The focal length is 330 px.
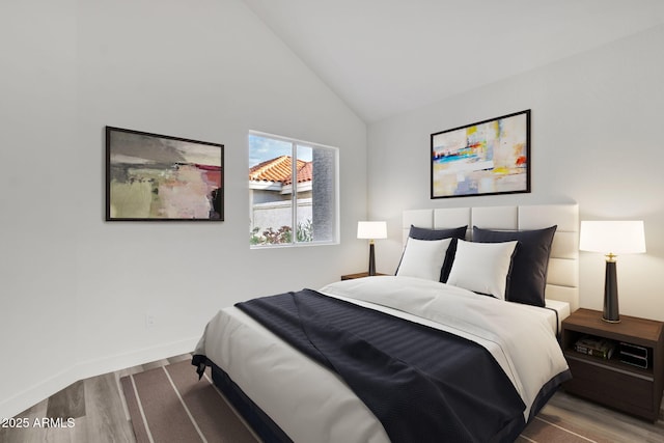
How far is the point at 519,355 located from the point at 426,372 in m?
0.67

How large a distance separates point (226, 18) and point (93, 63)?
128cm

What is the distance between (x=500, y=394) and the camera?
146 cm

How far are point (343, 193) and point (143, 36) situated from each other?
2510mm

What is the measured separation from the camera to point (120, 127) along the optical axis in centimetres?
260

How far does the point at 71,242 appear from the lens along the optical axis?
2.37m

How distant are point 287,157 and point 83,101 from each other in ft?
6.21

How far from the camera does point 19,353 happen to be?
2062mm

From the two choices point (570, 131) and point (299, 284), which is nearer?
point (570, 131)

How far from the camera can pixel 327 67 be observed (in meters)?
3.72

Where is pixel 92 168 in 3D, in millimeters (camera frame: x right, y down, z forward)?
(-1779, -394, 2482)

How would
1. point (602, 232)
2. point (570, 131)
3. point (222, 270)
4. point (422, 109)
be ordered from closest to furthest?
point (602, 232), point (570, 131), point (222, 270), point (422, 109)

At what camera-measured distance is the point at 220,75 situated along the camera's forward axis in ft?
10.3

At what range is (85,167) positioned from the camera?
8.04ft

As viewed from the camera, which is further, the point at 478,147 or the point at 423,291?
the point at 478,147

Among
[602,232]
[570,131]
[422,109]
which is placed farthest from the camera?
[422,109]

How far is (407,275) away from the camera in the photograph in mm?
2980

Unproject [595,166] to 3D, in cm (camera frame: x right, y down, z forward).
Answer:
(200, -42, 254)

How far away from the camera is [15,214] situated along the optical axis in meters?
2.06

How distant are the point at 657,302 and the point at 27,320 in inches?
164

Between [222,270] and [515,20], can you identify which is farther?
[222,270]

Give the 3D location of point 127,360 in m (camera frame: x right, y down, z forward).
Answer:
(-1.61, 1.09, 2.62)

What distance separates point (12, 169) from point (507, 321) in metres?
3.07
